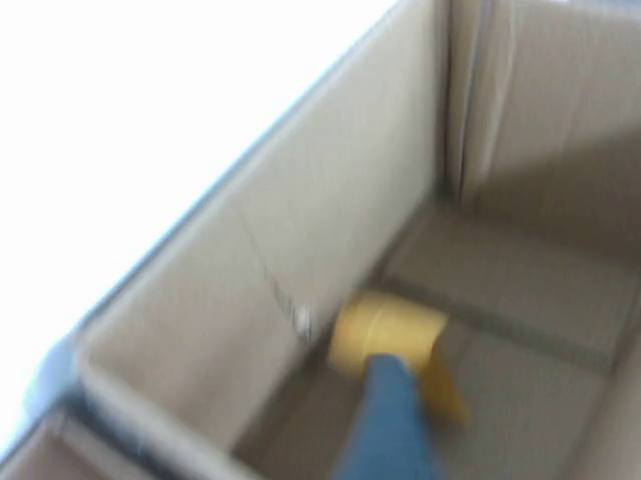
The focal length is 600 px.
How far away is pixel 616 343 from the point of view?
0.391 meters

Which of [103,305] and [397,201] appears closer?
[103,305]

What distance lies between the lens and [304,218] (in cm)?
32.8

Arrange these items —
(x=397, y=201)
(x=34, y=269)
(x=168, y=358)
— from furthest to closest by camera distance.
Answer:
(x=397, y=201) > (x=168, y=358) > (x=34, y=269)

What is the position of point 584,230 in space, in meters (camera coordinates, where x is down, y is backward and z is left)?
(-0.013, -0.432, -0.190)

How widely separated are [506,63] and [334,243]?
0.153 metres

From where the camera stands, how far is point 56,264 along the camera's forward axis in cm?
22.4

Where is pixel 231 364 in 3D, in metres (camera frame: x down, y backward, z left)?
(0.062, -0.320, 0.045)

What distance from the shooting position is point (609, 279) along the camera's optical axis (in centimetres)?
42.1

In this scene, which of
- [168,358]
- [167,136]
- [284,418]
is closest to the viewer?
[167,136]

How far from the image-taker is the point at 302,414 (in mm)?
381

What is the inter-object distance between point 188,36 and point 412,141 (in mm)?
220

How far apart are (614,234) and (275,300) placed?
0.810 feet

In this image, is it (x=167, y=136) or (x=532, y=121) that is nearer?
(x=167, y=136)

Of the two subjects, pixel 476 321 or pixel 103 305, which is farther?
pixel 476 321

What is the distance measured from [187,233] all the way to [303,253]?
9.7cm

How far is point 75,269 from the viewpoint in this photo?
231 millimetres

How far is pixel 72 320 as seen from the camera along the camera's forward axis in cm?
23.8

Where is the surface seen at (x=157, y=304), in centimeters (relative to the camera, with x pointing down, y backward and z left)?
(2.3, -24.9, 6.5)

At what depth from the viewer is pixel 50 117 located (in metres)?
0.197

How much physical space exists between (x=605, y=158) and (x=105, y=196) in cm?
30.7

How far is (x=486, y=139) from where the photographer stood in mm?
425

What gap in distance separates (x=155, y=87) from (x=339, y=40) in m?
0.111
